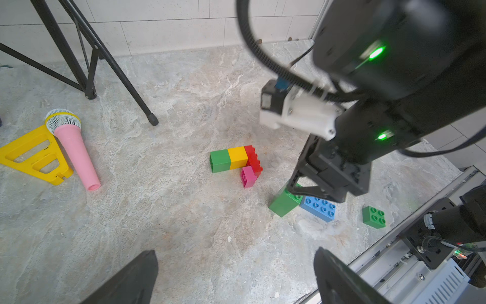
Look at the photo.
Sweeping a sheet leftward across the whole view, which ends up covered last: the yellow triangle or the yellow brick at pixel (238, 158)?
The yellow triangle
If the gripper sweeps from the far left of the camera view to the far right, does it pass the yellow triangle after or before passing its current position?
Before
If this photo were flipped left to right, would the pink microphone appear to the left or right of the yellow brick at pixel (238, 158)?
Right
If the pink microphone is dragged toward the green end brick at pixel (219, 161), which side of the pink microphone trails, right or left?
Left
